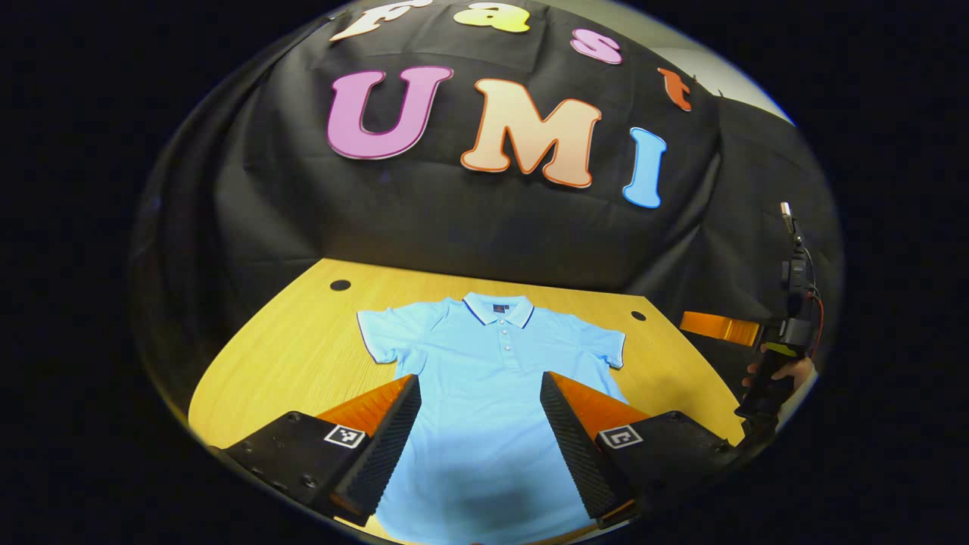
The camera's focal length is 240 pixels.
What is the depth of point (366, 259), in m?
0.629
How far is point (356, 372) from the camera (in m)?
0.303
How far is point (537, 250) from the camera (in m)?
0.638
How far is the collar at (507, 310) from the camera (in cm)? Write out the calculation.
Physical span ≈ 14.6 cm
Edges: (469, 308), (531, 312)
Span in pixels = √((531 - 469)² + (312 - 308)²) = 62 px
Depth = focal length × physical span / span in pixels = 240 × 14.6 / 62 = 56.5 cm
